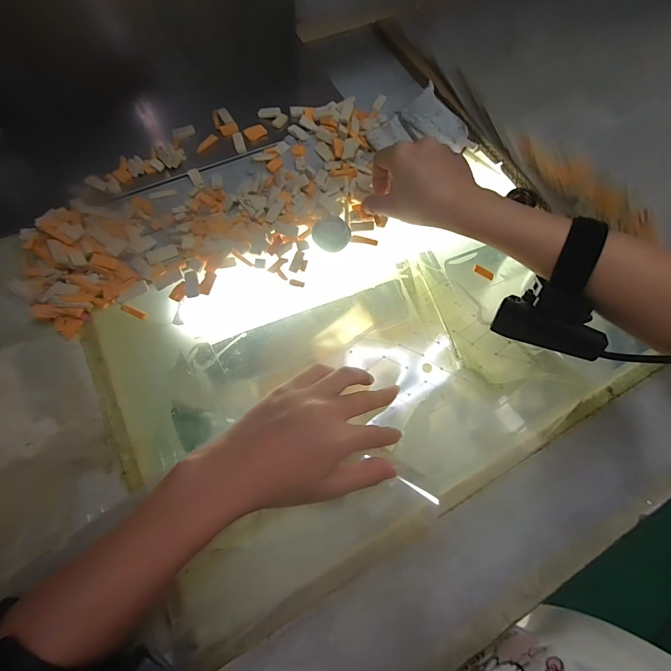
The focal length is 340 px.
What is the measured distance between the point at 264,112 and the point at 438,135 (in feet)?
0.678

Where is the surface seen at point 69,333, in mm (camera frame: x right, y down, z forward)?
(-238, -1, 301)

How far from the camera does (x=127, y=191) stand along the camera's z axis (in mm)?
351

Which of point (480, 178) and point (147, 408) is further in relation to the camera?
point (480, 178)

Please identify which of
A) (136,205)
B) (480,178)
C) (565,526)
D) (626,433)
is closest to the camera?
(565,526)

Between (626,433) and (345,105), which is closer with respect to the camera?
(626,433)

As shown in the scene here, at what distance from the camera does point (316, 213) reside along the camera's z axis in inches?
13.62

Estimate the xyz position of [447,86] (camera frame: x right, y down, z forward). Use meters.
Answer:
(0.136, -0.303, 0.410)

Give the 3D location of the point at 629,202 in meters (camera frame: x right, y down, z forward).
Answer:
(0.271, -0.123, 0.310)

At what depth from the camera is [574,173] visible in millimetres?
338

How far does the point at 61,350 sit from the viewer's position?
296mm

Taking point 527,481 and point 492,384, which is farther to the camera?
point 492,384

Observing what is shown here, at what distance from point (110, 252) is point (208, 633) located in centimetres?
31.6

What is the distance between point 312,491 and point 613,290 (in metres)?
0.234

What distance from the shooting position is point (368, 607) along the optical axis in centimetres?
22.8

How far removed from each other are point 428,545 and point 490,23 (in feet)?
2.512

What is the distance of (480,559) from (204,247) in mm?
346

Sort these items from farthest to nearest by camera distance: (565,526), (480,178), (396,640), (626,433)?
(480,178), (626,433), (565,526), (396,640)

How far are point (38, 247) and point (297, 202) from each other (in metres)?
0.241

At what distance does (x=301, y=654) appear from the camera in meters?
0.223

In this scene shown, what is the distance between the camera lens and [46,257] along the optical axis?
300 millimetres

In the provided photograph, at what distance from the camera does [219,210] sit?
1.146 feet

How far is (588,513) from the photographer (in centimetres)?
26.1
